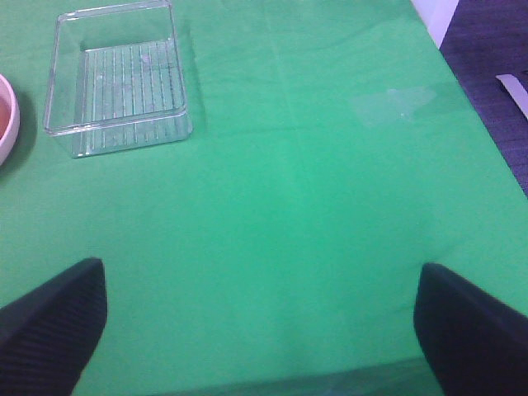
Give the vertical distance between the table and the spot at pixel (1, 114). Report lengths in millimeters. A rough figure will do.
17 mm
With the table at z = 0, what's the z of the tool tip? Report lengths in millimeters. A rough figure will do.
209 mm
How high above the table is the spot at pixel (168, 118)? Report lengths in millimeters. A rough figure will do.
36 mm
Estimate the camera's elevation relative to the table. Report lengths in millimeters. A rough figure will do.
326 mm
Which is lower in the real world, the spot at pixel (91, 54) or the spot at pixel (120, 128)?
the spot at pixel (91, 54)
